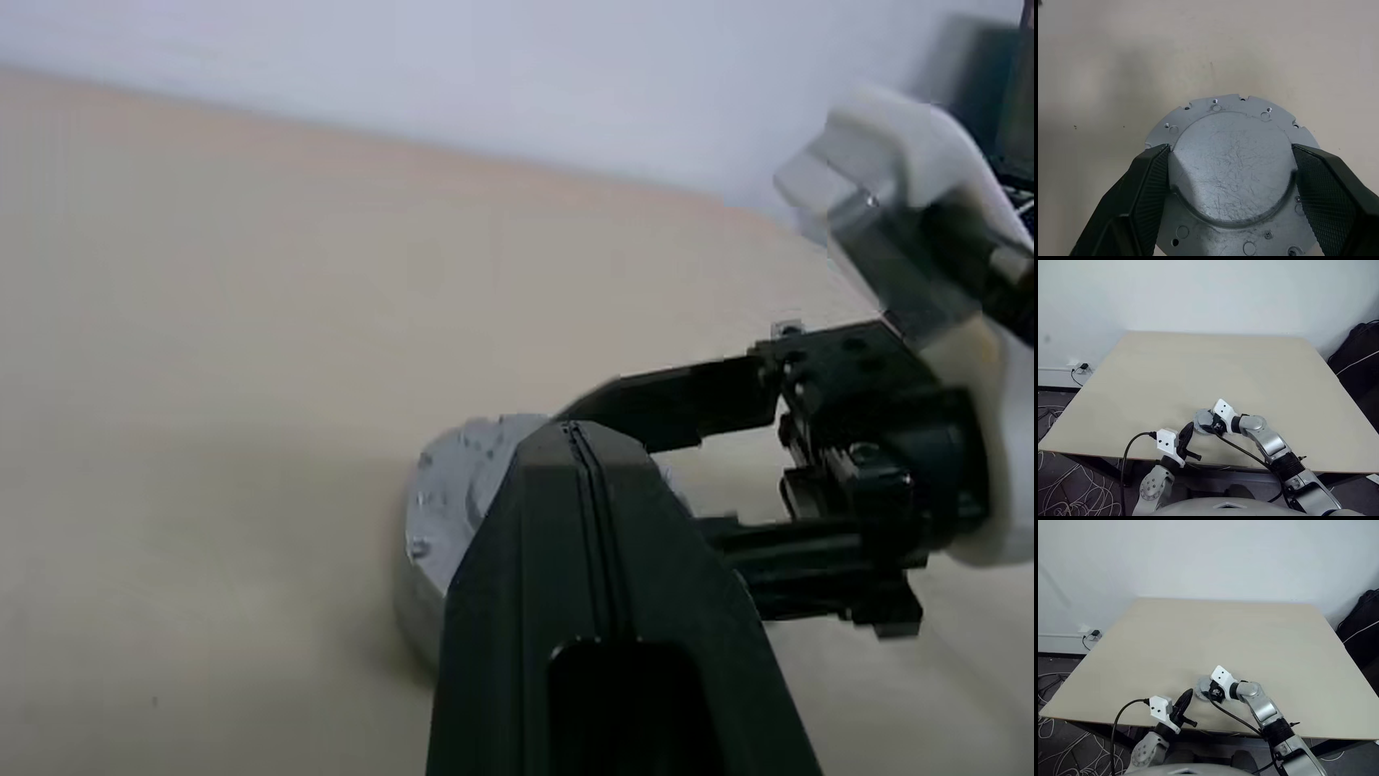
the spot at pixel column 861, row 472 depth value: 0.141 m.
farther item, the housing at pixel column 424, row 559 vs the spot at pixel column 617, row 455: The housing at pixel column 424, row 559.
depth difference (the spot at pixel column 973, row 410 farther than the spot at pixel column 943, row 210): 0.025 m.
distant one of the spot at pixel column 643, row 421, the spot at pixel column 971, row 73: The spot at pixel column 971, row 73.
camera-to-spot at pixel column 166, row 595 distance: 0.165 m.
